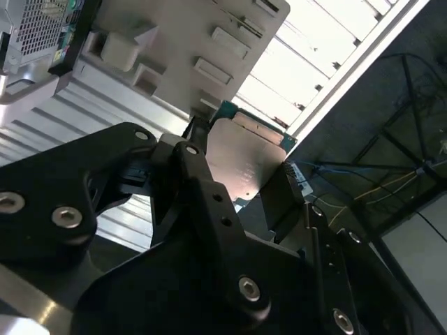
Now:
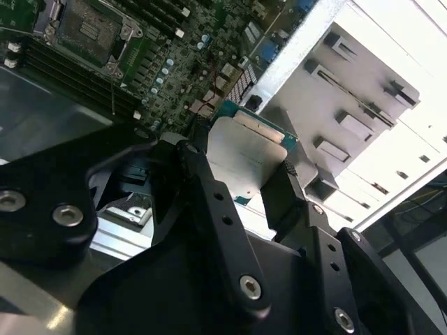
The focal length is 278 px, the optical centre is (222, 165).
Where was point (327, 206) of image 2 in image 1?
hidden
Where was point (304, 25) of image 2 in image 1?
out of view
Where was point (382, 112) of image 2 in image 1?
[247, 20]
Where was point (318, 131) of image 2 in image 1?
[196, 50]
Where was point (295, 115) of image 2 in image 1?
[169, 31]
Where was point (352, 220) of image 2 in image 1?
hidden
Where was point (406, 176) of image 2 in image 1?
[304, 108]
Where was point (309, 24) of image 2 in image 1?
out of view
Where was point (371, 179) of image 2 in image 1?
[267, 111]
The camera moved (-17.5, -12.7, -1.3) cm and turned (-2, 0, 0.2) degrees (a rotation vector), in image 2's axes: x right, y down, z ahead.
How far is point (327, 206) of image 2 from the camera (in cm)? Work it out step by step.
Match in image 1: hidden, so can't triangulate
Estimated depth ~ 49.1 cm
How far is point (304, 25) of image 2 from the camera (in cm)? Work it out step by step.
Match in image 1: out of view, so can't triangulate
Estimated depth ~ 17.3 cm
